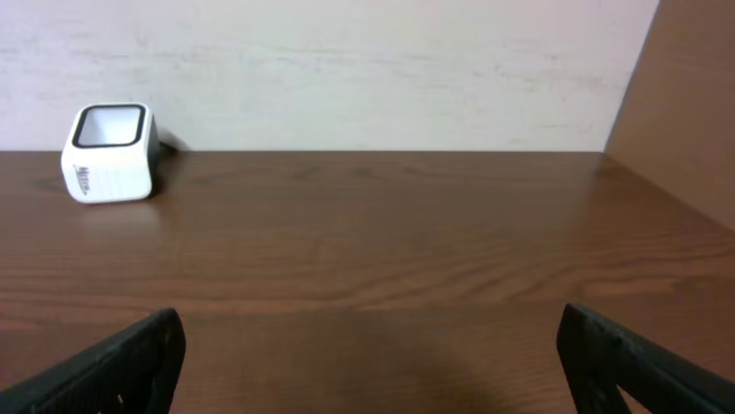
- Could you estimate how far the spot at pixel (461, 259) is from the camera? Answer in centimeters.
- 38.2 centimeters
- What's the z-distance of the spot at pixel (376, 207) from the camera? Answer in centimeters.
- 46.4 centimeters
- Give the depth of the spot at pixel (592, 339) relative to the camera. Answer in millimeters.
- 83 millimeters
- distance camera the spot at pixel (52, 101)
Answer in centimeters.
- 52.3 centimeters
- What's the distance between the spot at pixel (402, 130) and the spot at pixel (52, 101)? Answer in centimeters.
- 51.2 centimeters
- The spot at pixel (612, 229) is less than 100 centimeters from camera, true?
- yes
